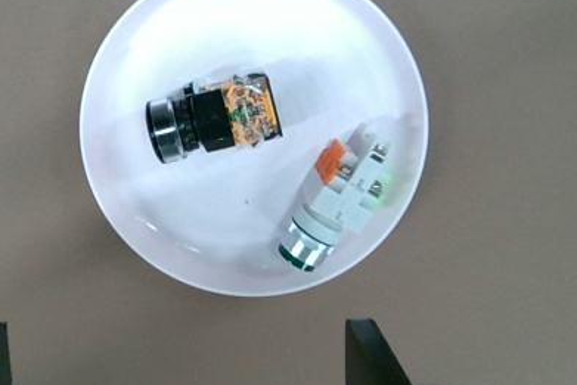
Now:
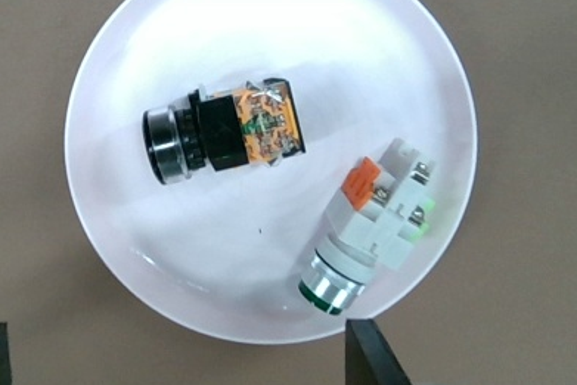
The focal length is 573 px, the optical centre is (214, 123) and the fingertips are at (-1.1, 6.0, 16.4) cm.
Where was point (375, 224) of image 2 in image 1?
[340, 196]
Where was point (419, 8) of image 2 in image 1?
[379, 13]
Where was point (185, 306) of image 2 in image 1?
[182, 265]
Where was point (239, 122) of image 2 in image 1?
[226, 111]
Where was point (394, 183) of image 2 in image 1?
[357, 162]
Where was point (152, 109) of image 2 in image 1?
[153, 100]
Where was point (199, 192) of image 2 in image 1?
[194, 169]
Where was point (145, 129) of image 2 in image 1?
[147, 116]
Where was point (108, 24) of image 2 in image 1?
[116, 27]
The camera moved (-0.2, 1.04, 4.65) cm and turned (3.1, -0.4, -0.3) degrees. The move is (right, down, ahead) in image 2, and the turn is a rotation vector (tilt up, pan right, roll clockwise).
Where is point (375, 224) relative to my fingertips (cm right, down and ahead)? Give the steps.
In image 1: (340, 196)
Lens distortion: small
With the camera's turn undone = (340, 196) rotated by (-3.1, 0.4, 0.3) degrees = (345, 229)
Parallax in x = 345 − 375 = -30 px
Pixels from centre = 345 − 214 = 131 px
Depth = (focal length × move right − pixels from centre × move ahead) ÷ parallax = (573 × (-0.2) − 131 × 4.65) ÷ (-30) = (-114.6 − 609.15) ÷ (-30) = -723.75 ÷ (-30) = 24.1 cm
Right of the camera = (x − centre x) × depth ÷ focal length = (375 − 214) × 24.1 ÷ 573 = 6.8 cm
Down from the camera = (y − centre y) × depth ÷ focal length = (224 − 123) × 24.1 ÷ 573 = 4.2 cm
Offset = (right, down, depth) − fingertips = (6.8, 4.2, 24.1) − (-1.1, 6.0, 16.4) = (7.9, -1.8, 7.7) cm
Between the fingers? no
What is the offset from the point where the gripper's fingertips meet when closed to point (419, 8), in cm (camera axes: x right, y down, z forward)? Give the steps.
In image 1: (379, 13)
Lens distortion: small
With the camera's turn undone = (379, 13) rotated by (-3.1, 0.4, 0.3) degrees = (382, 46)
Parallax in y = 46 − 8 = 38 px
Pixels from centre = 46 − 123 = -77 px
Depth = (focal length × move down − pixels from centre × move ahead) ÷ parallax = (573 × 1.04 − (-77) × 4.65) ÷ 38 = (595.92 − (-358.05)) ÷ 38 = 953.97 ÷ 38 = 25.1 cm
Right of the camera = (x − centre x) × depth ÷ focal length = (419 − 214) × 25.1 ÷ 573 = 9.0 cm
Down from the camera = (y − centre y) × depth ÷ focal length = (8 − 123) × 25.1 ÷ 573 = -5.0 cm
Offset = (right, down, depth) − fingertips = (9.0, -5.0, 25.1) − (-1.1, 6.0, 16.4) = (10.1, -11.0, 8.7) cm
Between the fingers? no
